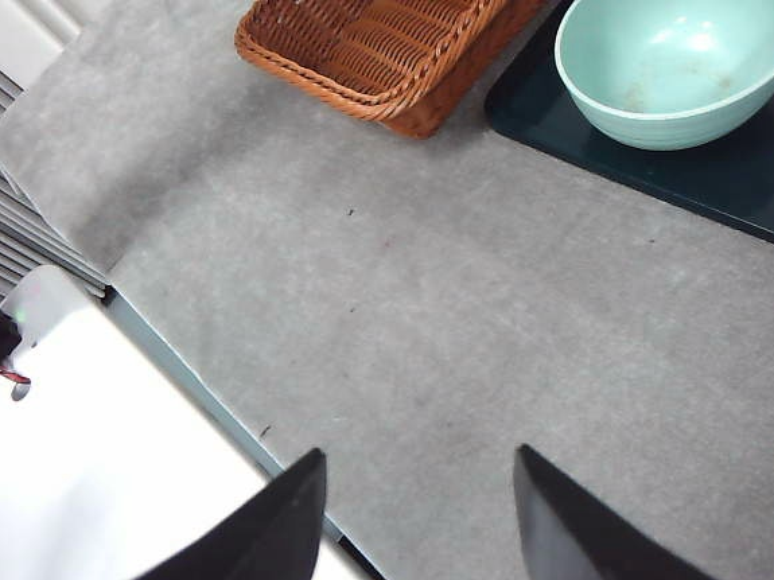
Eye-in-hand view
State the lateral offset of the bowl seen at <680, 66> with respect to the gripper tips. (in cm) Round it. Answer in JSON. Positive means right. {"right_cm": 16}
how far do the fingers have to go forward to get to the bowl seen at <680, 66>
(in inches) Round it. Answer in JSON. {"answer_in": 11}
